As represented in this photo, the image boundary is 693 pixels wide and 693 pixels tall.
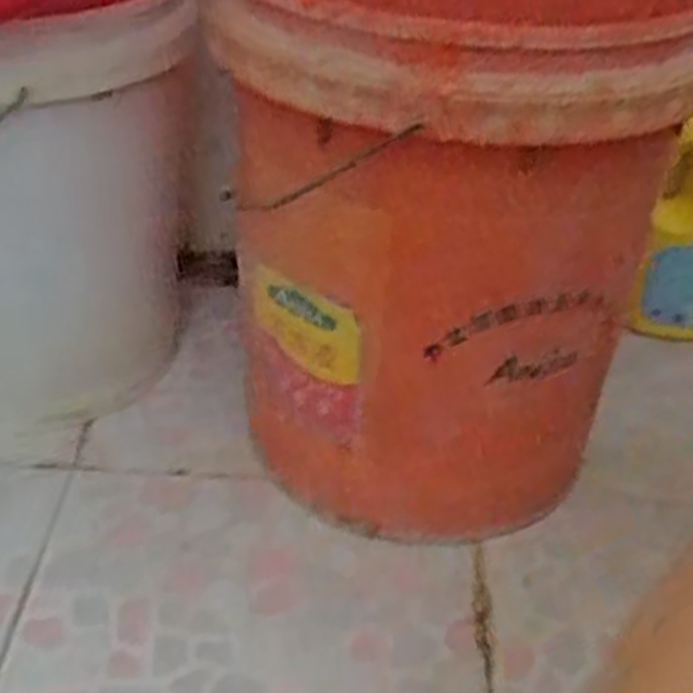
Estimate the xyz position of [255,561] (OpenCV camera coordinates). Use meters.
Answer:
(-0.063, 0.149, 0.731)

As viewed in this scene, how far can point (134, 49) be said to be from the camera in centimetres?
66.7

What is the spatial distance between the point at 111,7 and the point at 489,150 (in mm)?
268

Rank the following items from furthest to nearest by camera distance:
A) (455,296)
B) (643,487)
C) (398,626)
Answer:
(643,487), (398,626), (455,296)

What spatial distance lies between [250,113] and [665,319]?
0.521 m

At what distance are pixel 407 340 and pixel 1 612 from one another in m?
0.309

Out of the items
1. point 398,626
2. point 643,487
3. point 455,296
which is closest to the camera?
point 455,296

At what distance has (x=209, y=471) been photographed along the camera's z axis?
78.8cm

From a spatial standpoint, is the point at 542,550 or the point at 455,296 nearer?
the point at 455,296

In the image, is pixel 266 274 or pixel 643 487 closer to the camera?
pixel 266 274

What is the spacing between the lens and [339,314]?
63.4 centimetres

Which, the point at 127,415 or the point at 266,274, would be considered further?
the point at 127,415

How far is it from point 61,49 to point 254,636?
0.384 metres

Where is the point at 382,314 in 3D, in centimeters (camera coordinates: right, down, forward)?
(2.2, -1.9, 62.4)

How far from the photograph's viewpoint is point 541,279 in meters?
0.613

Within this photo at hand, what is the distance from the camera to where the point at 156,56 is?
26.79 inches

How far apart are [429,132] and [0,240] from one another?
15.32 inches

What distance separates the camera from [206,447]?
2.654ft

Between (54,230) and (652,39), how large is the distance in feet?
1.553

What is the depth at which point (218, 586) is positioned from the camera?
2.327ft

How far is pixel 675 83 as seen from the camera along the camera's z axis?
55.2 cm

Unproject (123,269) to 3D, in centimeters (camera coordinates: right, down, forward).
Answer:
(-19.5, -6.8, 91.5)

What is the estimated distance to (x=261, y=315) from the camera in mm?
690
